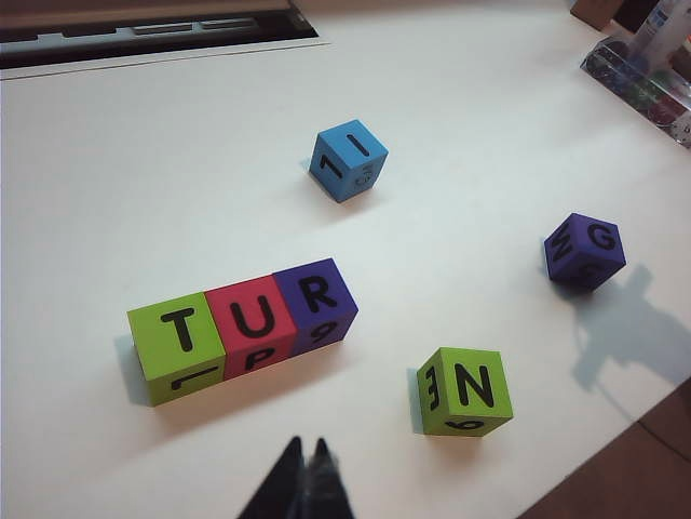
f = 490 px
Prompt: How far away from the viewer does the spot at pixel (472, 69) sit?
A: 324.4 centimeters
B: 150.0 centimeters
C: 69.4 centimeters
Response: C

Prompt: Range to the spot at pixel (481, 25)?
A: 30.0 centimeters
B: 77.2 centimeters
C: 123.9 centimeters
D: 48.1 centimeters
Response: B

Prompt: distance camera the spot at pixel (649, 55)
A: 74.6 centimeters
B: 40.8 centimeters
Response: A

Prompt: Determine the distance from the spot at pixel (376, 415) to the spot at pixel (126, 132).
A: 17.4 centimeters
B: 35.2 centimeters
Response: B

